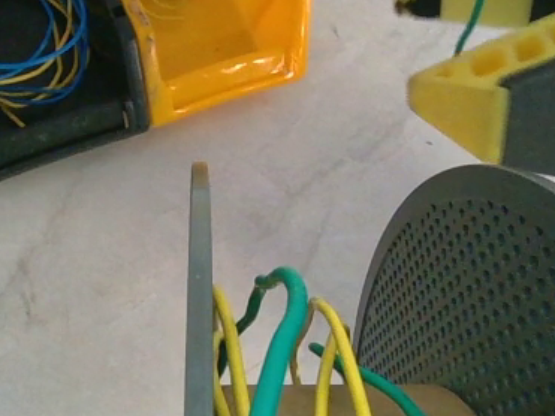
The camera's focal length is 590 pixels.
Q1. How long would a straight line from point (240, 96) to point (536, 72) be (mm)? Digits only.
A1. 245

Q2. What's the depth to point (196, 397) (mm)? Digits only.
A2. 70

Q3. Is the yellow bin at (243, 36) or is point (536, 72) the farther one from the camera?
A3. yellow bin at (243, 36)

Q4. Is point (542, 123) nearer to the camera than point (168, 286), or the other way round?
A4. point (542, 123)

